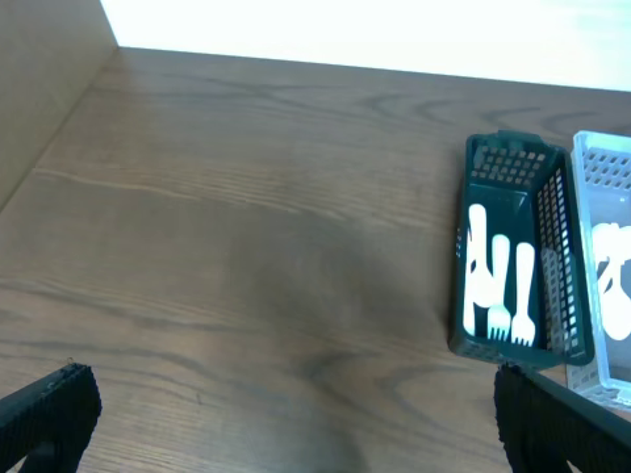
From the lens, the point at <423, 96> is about seventy-five centimetres away.
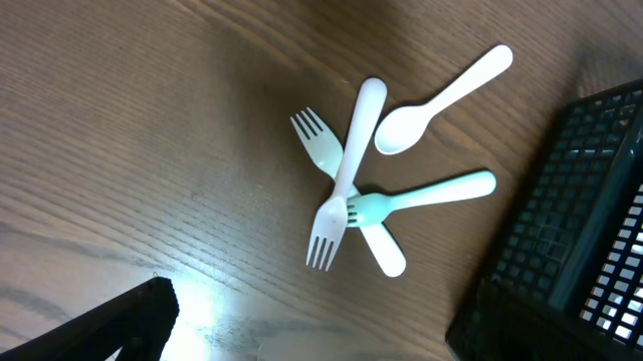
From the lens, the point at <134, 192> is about twenty-four centimetres away.
